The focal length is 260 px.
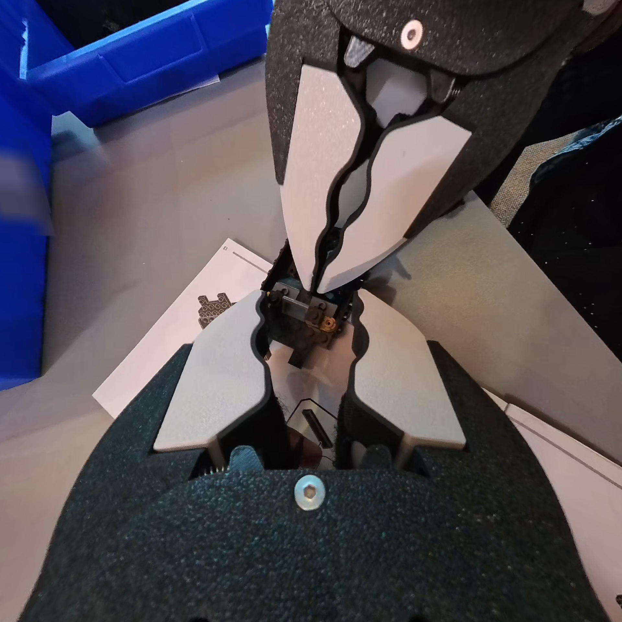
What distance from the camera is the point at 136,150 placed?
0.758 ft

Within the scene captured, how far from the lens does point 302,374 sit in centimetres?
14.6

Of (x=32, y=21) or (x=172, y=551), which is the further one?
(x=32, y=21)

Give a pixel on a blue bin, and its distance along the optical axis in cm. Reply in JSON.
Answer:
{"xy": [134, 60], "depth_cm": 20.7}

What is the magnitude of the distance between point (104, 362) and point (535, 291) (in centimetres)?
26.2

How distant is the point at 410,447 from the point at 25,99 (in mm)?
371

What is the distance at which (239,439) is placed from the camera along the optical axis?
0.220 feet

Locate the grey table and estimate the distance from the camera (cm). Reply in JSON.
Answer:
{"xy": [151, 185], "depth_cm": 21.4}

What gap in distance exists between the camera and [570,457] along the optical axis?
0.118 metres

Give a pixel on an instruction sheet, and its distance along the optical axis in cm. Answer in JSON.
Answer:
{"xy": [188, 322], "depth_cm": 16.8}

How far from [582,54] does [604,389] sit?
24.4cm

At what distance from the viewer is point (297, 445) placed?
0.368ft

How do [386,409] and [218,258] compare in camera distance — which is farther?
[218,258]

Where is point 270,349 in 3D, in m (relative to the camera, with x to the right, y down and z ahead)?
(-0.024, 0.022, 0.154)

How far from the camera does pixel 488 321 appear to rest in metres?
0.145

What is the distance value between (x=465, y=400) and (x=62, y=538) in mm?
92

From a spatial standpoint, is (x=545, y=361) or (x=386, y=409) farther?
(x=545, y=361)

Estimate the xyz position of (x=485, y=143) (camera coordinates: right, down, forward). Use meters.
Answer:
(0.058, -0.056, 0.087)

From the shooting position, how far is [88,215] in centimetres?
21.2

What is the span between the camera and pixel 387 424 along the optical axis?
0.215 feet
